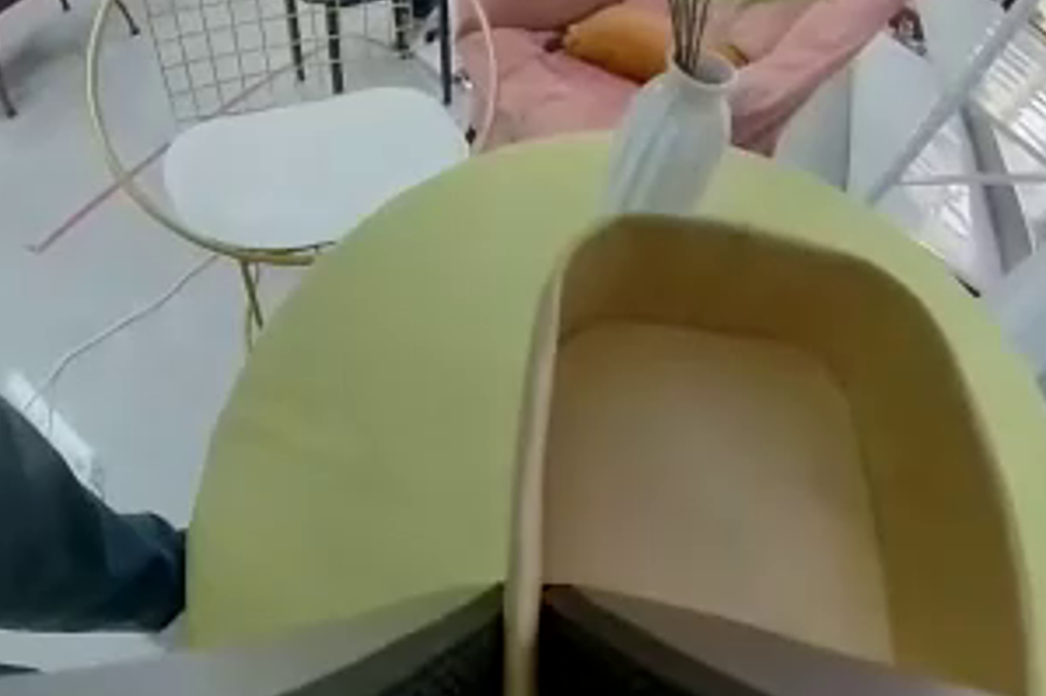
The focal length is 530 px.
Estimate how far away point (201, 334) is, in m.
0.985
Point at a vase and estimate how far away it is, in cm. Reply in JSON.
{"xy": [673, 131], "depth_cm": 24.7}
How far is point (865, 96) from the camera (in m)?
1.942
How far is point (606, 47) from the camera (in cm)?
98.1
